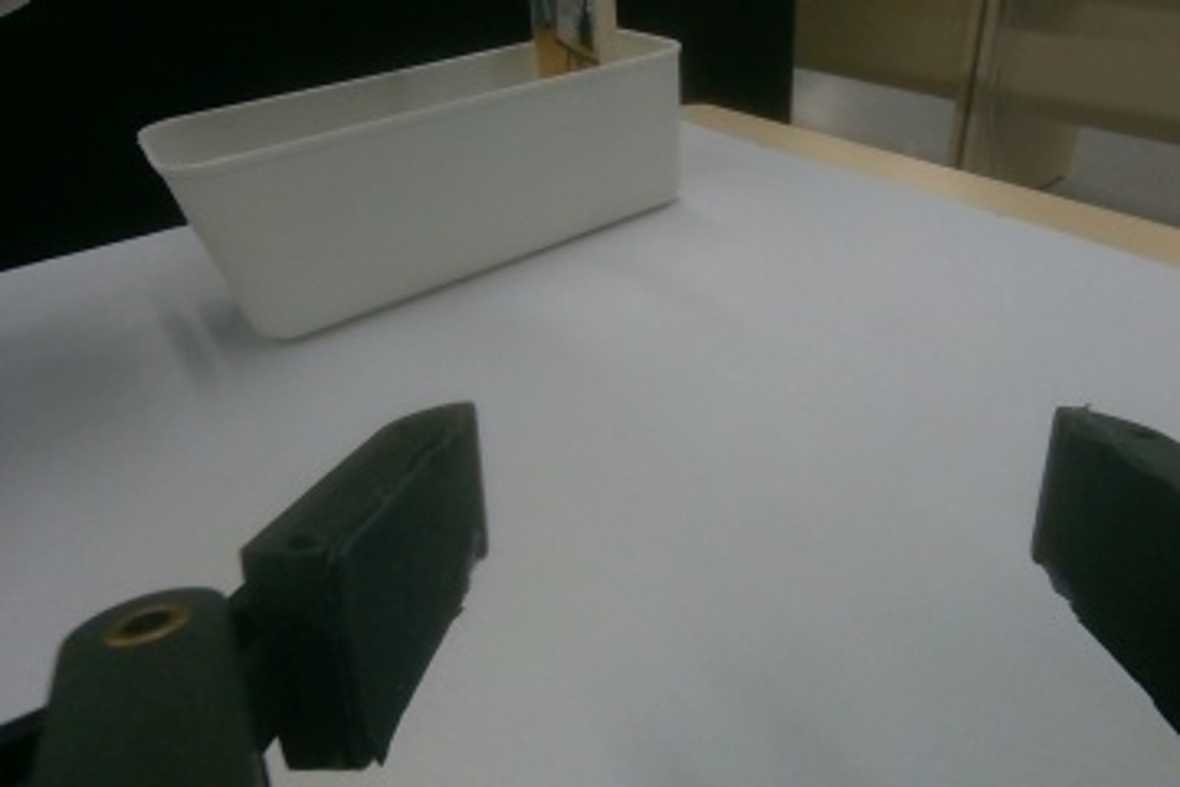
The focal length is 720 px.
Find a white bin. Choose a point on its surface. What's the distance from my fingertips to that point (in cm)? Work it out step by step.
Where the fingertips would meet: pixel (750, 434), depth ≈ 11.2 cm
White bin: pixel (368, 188), depth ≈ 34.3 cm
Ahead = object depth - fingertip depth = 34.3 - 11.2 = 23.1 cm
Right of the fingertips ≈ -16.6 cm
Down from the fingertips ≈ -10.5 cm
Distance = √(ahead² + right² + down²) = √(23.1² + (-16.6)² + (-10.5)²) = 30.3 cm
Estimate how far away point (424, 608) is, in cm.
7.8
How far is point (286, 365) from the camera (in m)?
0.345
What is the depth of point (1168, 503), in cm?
7.7
